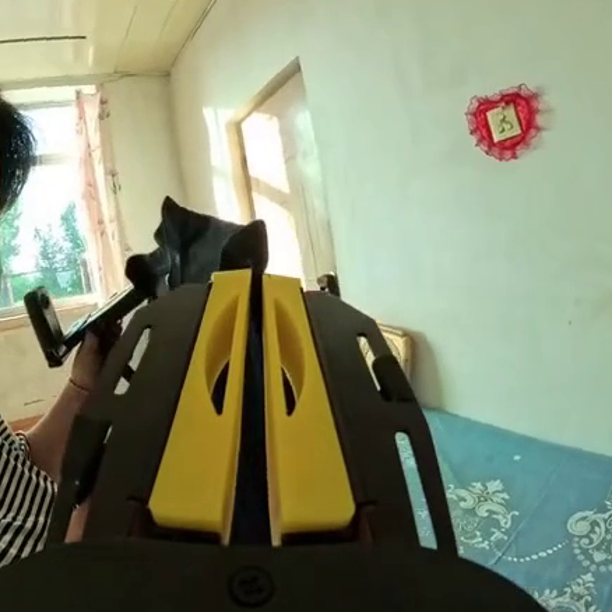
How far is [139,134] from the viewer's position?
3.869 metres

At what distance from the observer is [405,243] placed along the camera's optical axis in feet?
5.990

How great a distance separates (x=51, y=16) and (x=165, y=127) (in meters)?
1.838

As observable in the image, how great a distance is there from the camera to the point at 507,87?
120.6 cm

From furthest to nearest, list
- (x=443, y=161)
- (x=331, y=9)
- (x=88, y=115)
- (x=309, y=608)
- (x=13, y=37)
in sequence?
1. (x=88, y=115)
2. (x=13, y=37)
3. (x=331, y=9)
4. (x=443, y=161)
5. (x=309, y=608)

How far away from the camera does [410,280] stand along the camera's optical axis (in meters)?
1.851

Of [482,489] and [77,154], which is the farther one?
[77,154]

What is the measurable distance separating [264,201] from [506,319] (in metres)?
2.112

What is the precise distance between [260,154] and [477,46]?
1.980 m

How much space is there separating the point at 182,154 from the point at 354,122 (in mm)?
2824

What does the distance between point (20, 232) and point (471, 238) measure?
4.124 meters

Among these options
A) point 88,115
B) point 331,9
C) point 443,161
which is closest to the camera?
point 443,161

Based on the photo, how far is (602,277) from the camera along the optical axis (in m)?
1.110

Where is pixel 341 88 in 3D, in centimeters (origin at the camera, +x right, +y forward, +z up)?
(21.6, 191.3, 115.4)

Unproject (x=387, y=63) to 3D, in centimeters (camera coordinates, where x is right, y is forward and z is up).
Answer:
(41.1, 161.2, 111.6)

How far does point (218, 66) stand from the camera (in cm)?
297.2

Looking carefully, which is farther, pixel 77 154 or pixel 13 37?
pixel 77 154

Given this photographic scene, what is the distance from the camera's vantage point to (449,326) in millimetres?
1711

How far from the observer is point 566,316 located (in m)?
1.247

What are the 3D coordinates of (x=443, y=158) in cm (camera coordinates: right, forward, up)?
(58.7, 153.0, 60.3)

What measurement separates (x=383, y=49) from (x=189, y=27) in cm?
264.8

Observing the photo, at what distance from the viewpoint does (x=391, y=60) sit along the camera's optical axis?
5.222 ft

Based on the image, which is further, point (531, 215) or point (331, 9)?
point (331, 9)
